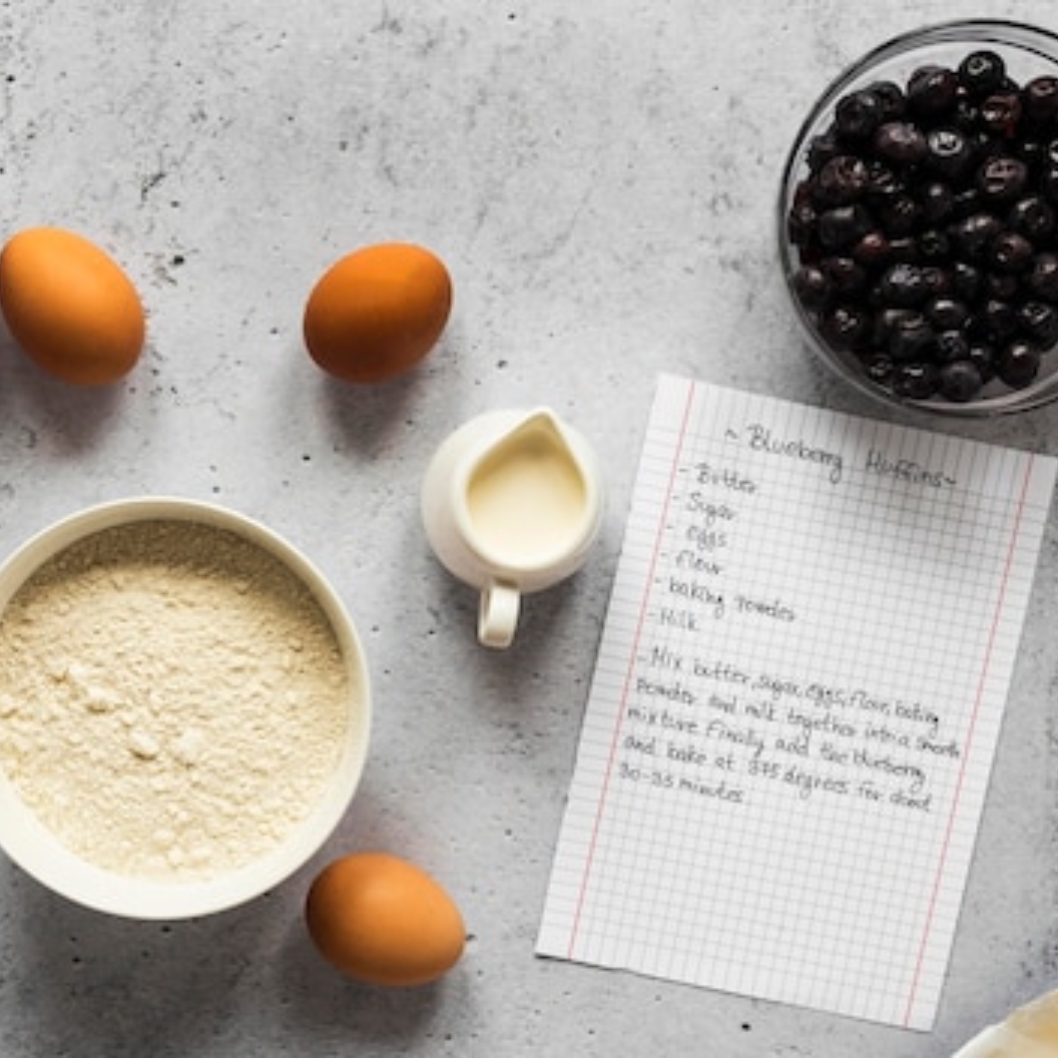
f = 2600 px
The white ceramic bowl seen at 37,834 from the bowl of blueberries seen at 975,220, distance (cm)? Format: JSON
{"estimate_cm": 38}

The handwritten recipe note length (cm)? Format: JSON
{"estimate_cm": 21}

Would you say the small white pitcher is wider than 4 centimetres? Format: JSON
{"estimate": true}

